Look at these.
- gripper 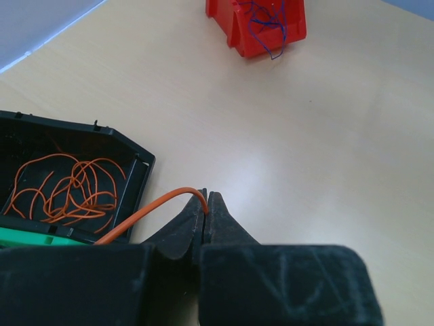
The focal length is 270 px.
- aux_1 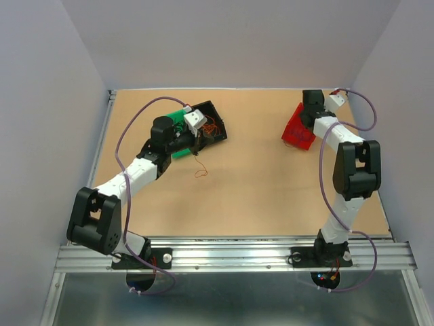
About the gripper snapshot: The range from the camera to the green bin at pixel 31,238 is 23.1 cm.
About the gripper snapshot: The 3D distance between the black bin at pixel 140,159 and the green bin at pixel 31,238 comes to 13.0 cm.
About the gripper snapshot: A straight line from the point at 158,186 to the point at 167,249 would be 28.1 cm long.
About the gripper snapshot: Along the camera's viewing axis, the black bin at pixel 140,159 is 31.2 cm out.
